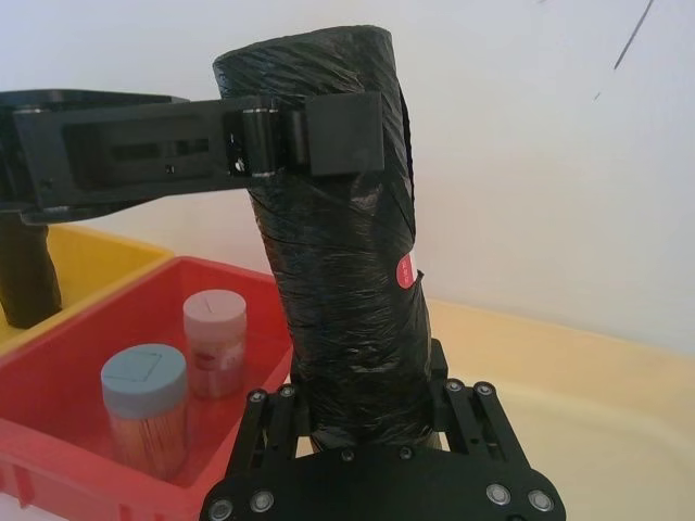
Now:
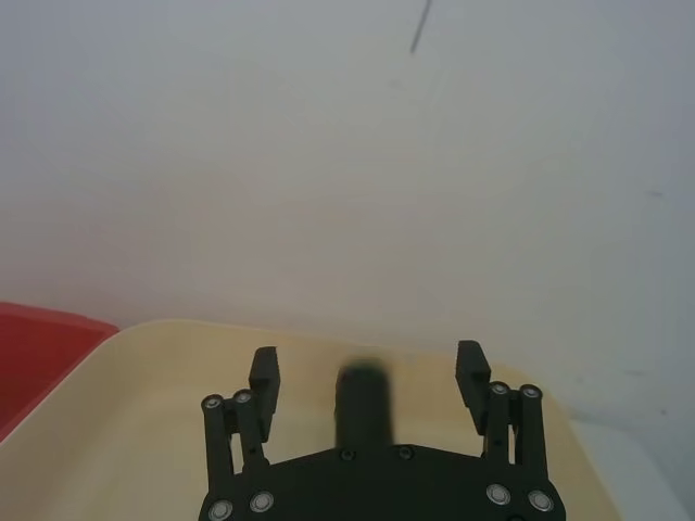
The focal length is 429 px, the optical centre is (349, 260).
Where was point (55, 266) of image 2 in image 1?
[261, 244]
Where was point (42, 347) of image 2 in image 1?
[265, 308]
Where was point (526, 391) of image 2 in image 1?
on the gripper
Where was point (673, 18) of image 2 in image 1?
out of view
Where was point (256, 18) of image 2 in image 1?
[492, 47]
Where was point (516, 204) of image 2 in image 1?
out of view
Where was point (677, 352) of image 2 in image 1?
out of view
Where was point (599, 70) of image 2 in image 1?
out of view
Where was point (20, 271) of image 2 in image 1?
[230, 246]
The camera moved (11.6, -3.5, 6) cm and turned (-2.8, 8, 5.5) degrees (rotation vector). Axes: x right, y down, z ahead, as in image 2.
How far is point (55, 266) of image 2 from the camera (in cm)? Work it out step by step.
Match in image 1: (261, 244)
Lens distortion: small
Without the rotation = (261, 244) rotated by (2.8, -8, -5.5) degrees = (194, 234)
Parallax in x = 194 − 55 = 139 px
Pixels from centre = 194 − 349 = -155 px
Depth = (focal length × move right − pixels from centre × move ahead) ÷ parallax = (429 × 11.6 − (-155) × 6) ÷ 139 = (4976.4 − (-930)) ÷ 139 = 5906.4 ÷ 139 = 42.5 cm
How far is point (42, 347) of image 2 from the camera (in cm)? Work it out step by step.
Match in image 1: (265, 308)
Lens distortion: small
Without the rotation = (265, 308) rotated by (2.8, -8, -5.5) degrees = (206, 299)
Parallax in x = 206 − 42 = 164 px
Pixels from centre = 206 − 349 = -143 px
Depth = (focal length × move right − pixels from centre × move ahead) ÷ parallax = (429 × 11.6 − (-143) × 6) ÷ 164 = (4976.4 − (-858)) ÷ 164 = 5834.4 ÷ 164 = 35.6 cm
